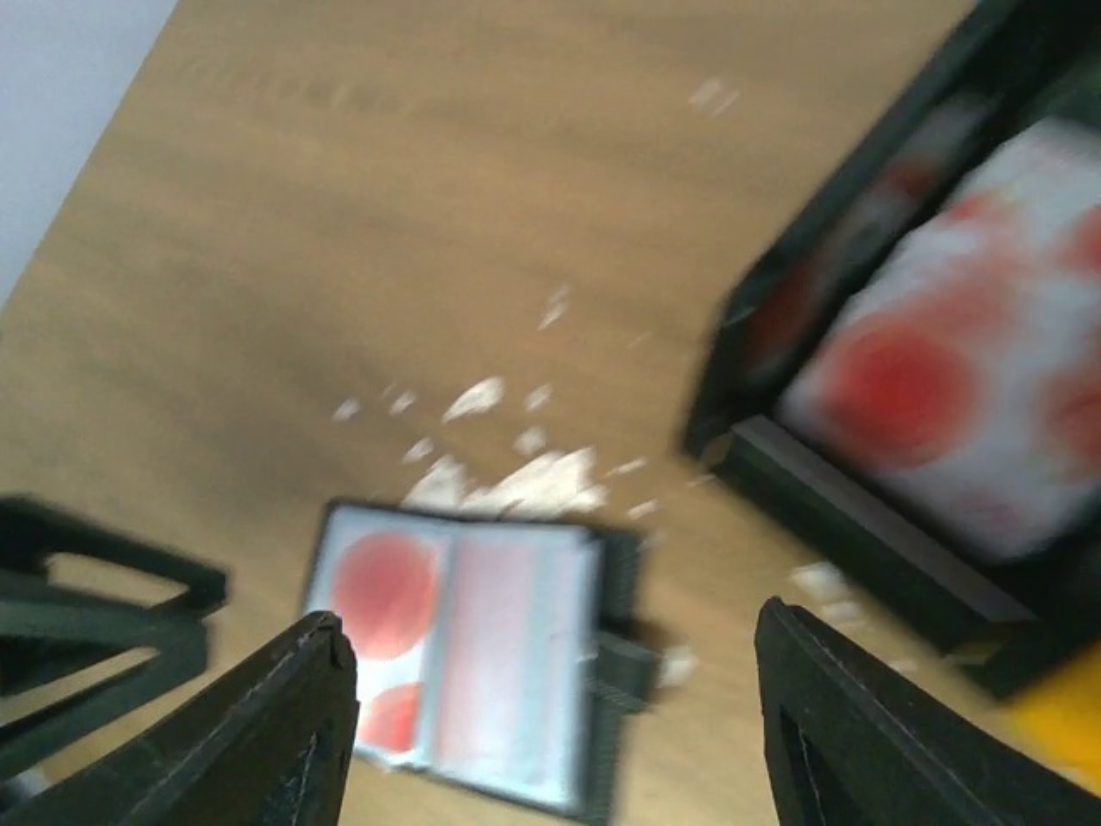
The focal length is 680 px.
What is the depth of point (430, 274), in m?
0.339
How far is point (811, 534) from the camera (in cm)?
20.5
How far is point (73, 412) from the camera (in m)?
0.425
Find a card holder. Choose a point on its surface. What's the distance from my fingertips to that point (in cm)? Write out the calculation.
Where the fingertips would meet: at (556, 647), depth ≈ 9.6 cm
Card holder: at (541, 749), depth ≈ 23.8 cm
Forward = object depth − fingertip depth = 23.8 − 9.6 = 14.2 cm
Right of the fingertips ≈ -0.5 cm
Down from the fingertips ≈ 8.6 cm
Distance = √(forward² + right² + down²) = √(14.2² + (-0.5)² + 8.6²) = 16.6 cm
